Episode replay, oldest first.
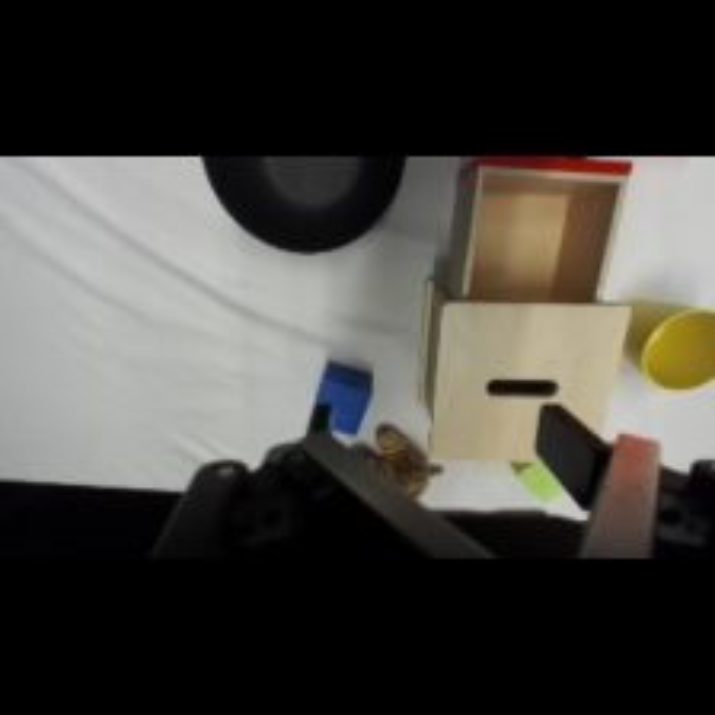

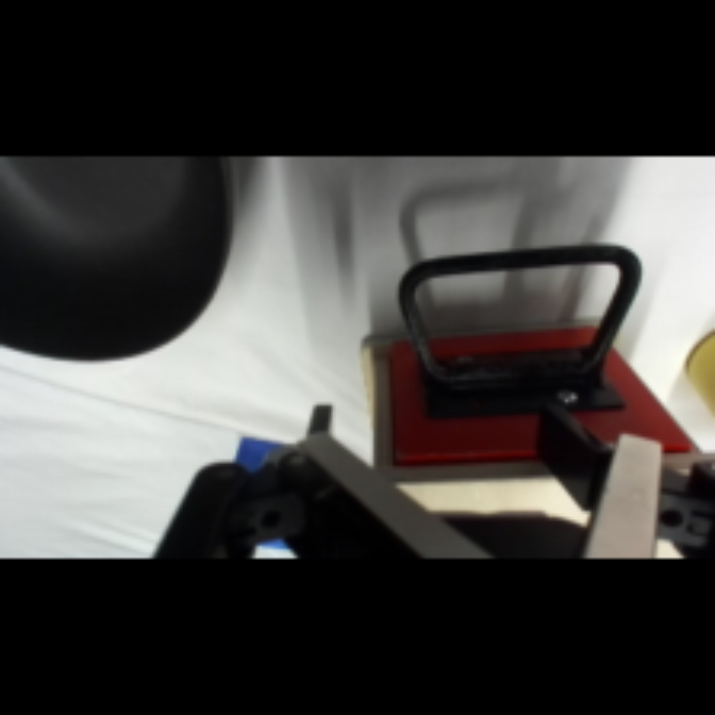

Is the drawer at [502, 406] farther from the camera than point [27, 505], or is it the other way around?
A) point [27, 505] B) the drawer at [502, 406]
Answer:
A) point [27, 505]
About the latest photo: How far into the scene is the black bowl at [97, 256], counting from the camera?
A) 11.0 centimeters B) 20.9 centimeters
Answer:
B) 20.9 centimeters
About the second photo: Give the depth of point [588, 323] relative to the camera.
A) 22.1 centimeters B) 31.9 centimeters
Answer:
A) 22.1 centimeters
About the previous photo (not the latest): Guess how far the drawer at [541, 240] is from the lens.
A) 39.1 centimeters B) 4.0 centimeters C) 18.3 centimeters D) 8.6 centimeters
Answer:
A) 39.1 centimeters
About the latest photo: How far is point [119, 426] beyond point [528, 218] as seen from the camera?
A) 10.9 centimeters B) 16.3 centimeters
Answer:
A) 10.9 centimeters
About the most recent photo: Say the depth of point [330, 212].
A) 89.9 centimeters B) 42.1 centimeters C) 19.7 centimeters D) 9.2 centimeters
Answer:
C) 19.7 centimeters
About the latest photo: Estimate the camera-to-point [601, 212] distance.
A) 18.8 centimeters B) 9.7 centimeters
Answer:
A) 18.8 centimeters
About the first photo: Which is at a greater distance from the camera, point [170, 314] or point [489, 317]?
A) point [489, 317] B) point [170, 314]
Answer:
B) point [170, 314]
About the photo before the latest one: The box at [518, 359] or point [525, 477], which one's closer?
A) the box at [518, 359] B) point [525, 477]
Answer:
A) the box at [518, 359]
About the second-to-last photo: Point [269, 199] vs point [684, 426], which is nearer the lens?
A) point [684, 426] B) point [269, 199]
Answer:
B) point [269, 199]
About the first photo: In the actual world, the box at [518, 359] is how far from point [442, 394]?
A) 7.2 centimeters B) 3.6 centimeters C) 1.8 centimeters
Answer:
A) 7.2 centimeters
